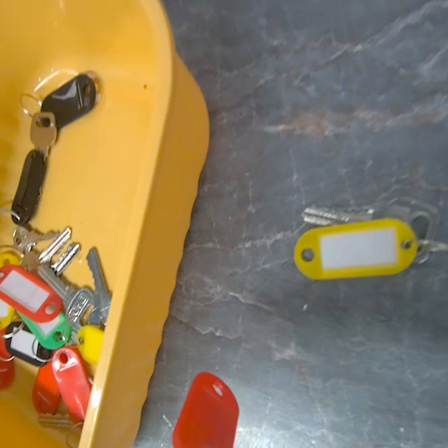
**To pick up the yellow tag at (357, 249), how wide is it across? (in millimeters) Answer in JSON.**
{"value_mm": 22}

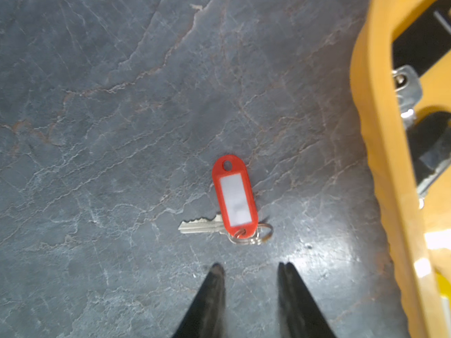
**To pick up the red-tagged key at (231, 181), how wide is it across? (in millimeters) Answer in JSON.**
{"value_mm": 21}

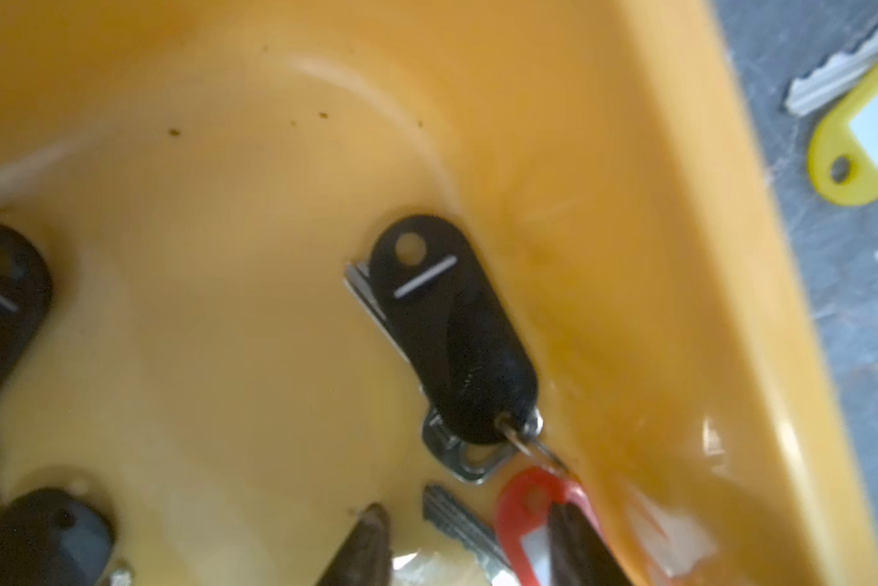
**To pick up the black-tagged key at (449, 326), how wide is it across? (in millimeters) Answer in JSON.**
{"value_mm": 22}

